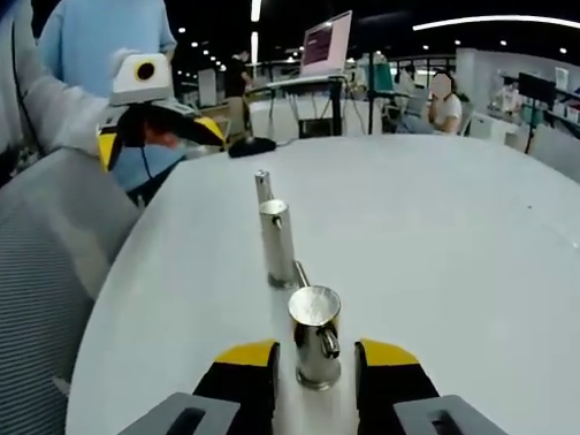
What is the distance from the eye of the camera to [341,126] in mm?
916

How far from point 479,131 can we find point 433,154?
314.9 centimetres

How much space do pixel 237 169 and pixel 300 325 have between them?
39.5cm

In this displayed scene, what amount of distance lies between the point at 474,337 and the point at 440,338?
28 mm

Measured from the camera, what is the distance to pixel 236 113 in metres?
3.331

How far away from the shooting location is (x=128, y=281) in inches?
7.70

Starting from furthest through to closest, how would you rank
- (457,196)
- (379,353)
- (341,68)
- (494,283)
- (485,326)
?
(341,68)
(457,196)
(494,283)
(485,326)
(379,353)

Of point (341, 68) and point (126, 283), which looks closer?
point (126, 283)

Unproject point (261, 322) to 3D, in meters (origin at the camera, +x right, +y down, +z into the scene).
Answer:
(-0.020, 0.070, 0.152)

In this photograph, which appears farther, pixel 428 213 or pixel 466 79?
pixel 466 79

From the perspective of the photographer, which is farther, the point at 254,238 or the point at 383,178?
the point at 383,178

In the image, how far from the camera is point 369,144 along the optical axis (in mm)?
544

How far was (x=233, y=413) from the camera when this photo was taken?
53 mm

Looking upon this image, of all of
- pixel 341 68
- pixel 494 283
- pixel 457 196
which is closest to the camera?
pixel 494 283

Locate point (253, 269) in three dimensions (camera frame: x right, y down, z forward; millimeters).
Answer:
(-31, 44, 200)

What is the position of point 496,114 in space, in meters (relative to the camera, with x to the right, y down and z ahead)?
(3.780, -2.057, 3.027)

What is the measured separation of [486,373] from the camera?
88 mm

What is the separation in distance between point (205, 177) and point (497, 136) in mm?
3657

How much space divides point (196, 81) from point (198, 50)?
76.2 cm

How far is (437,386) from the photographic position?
93mm

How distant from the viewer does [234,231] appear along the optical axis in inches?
10.01

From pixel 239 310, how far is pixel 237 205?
0.172 meters

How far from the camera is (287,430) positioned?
87mm
